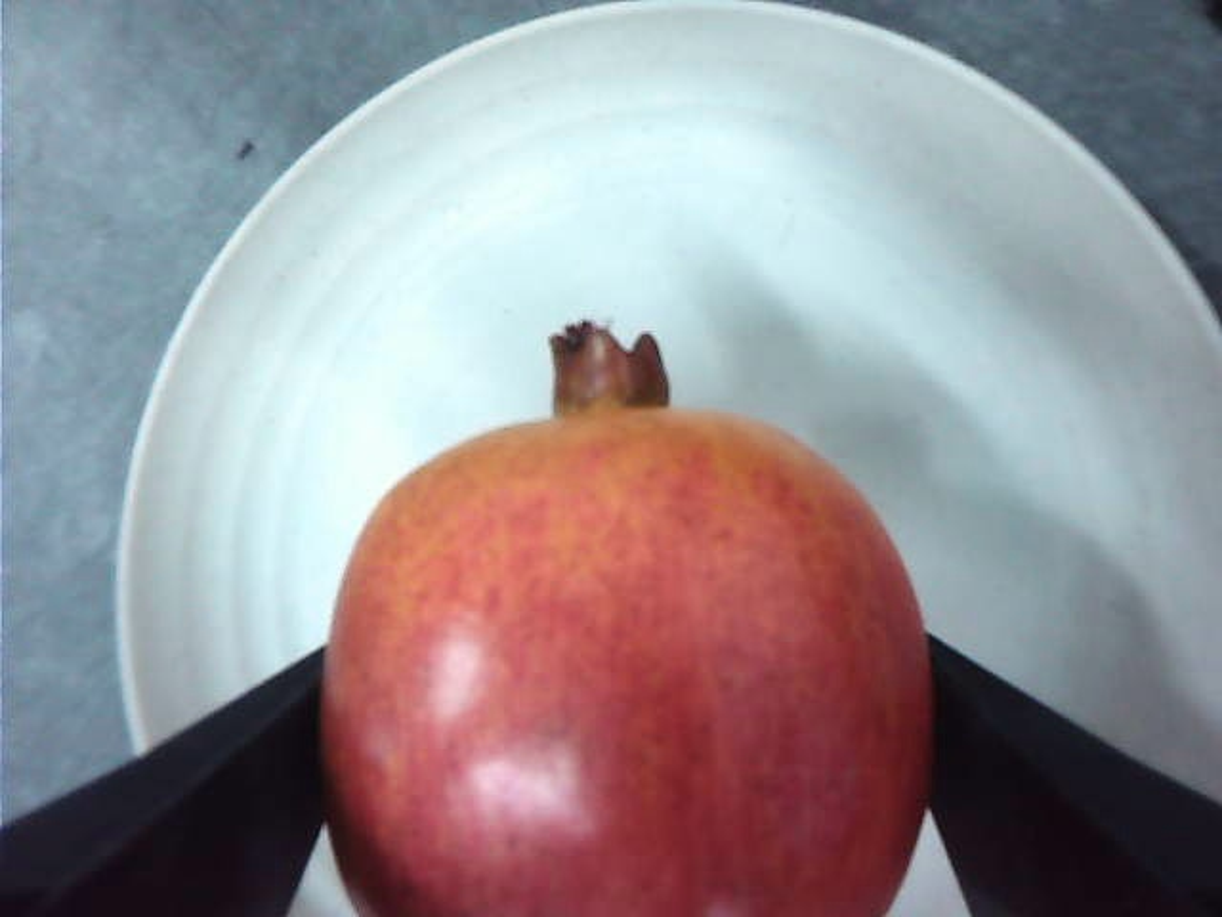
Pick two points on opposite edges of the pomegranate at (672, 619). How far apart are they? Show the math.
Real size: about 6.4 cm
Edges: (335, 619), (919, 619)
Size in pixels = 919 - 335 = 584 px
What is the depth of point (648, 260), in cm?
17.7
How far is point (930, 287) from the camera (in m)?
0.163
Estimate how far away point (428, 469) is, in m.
0.100
